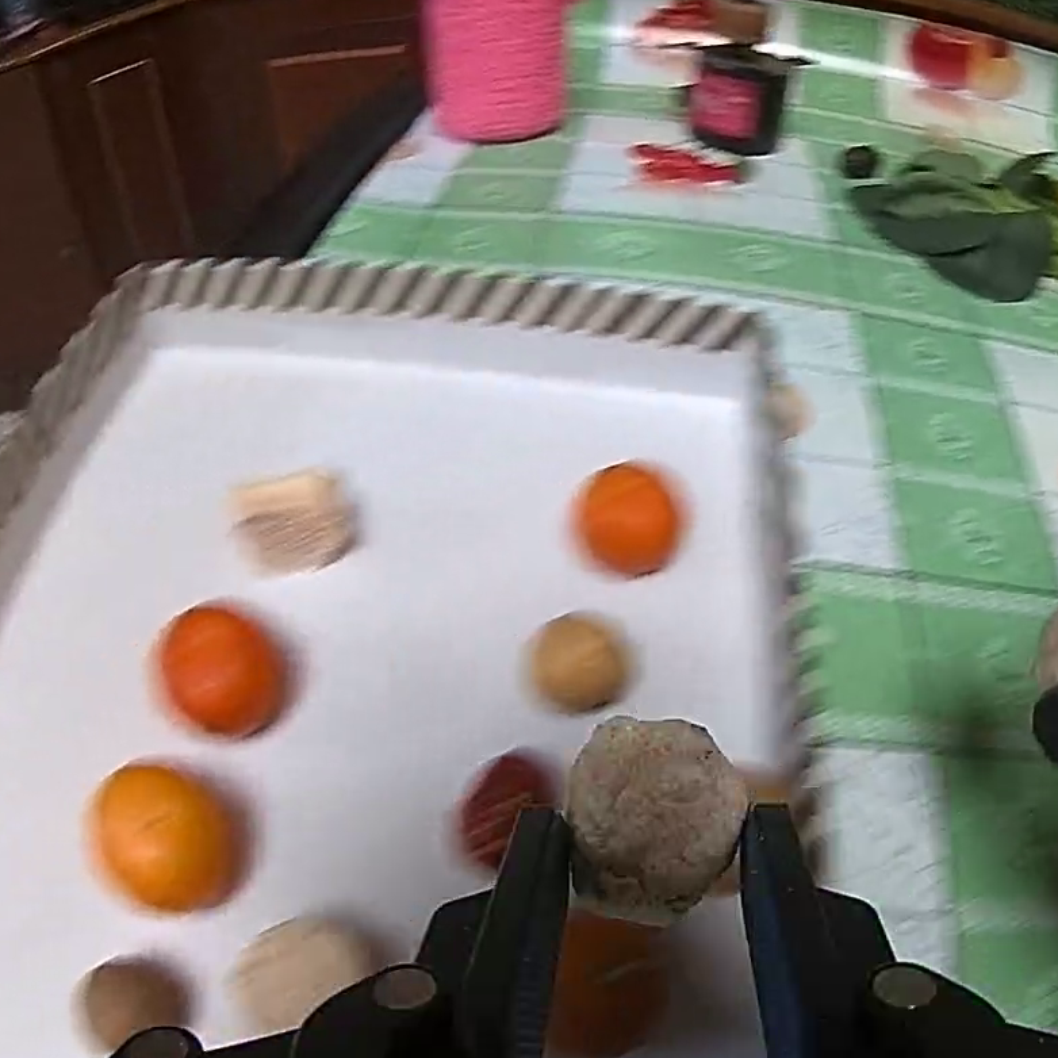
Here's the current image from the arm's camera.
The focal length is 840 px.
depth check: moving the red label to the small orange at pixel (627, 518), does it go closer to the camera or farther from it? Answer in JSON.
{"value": "closer"}
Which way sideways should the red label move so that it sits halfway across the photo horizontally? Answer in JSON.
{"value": "left"}
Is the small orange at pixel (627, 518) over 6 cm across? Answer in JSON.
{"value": false}
